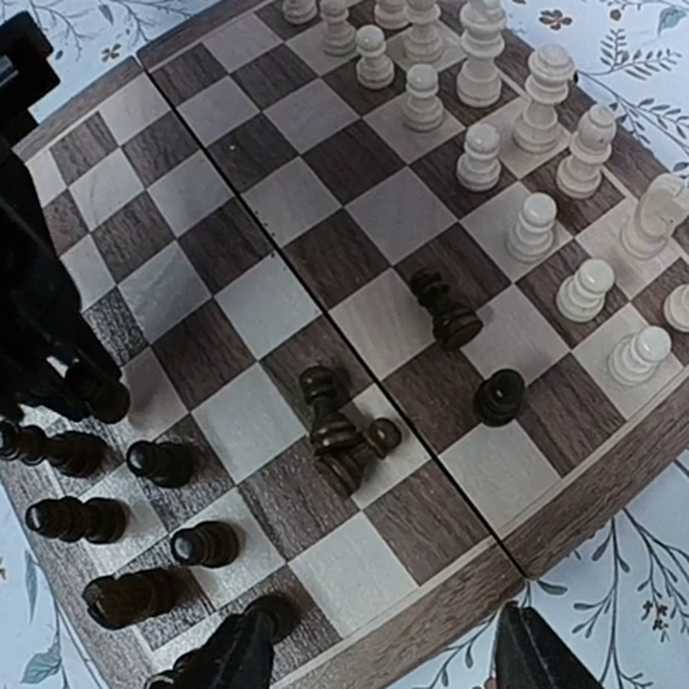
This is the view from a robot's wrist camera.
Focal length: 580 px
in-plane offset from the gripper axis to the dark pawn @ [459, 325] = right by 1.0 in, up by 0.6 in
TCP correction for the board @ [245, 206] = left by 1.9 in, up by 1.6 in
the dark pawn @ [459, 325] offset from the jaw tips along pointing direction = 3.9 in
